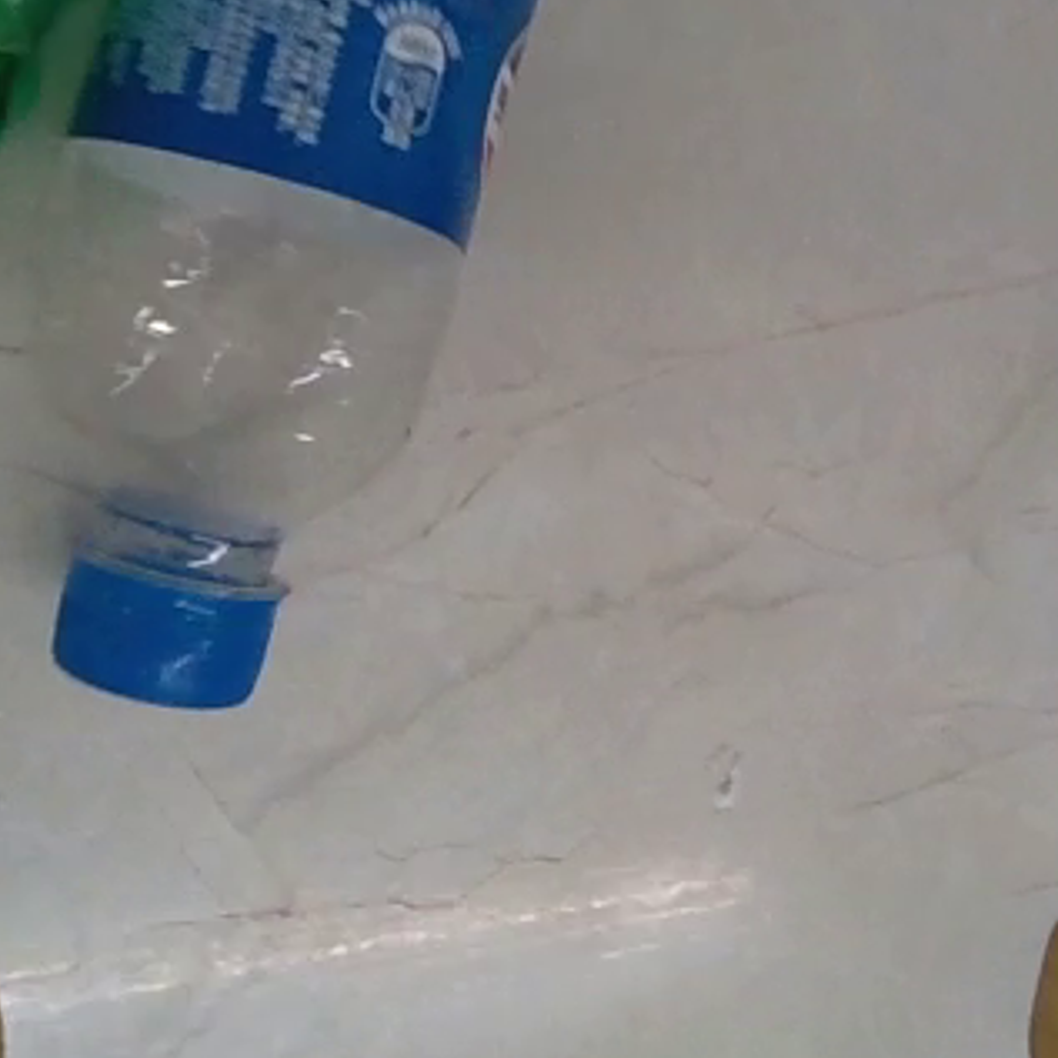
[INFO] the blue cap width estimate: 0.7 inches
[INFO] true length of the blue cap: 1.1 inches
